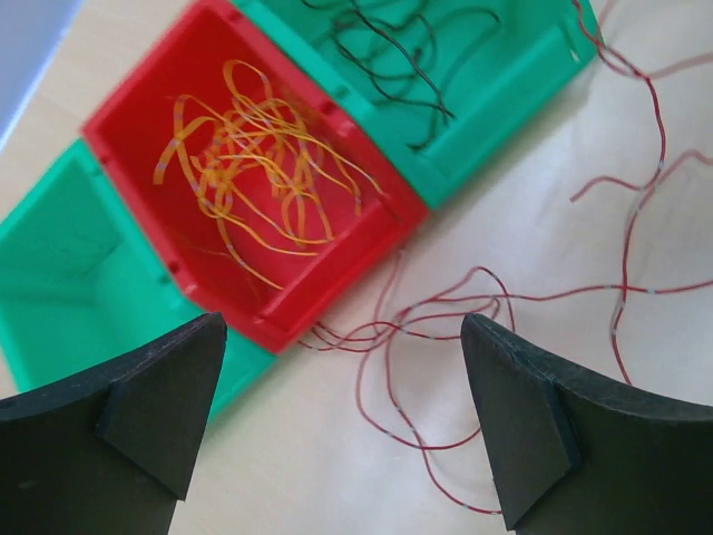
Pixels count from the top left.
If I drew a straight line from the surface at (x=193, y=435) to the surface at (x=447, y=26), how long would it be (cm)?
27.5 centimetres
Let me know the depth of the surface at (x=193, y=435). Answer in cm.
12.2 centimetres
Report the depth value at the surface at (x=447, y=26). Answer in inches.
10.9 inches
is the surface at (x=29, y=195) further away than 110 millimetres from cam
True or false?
True
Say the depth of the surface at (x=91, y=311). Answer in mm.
325 millimetres
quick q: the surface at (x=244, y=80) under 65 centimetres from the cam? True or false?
True
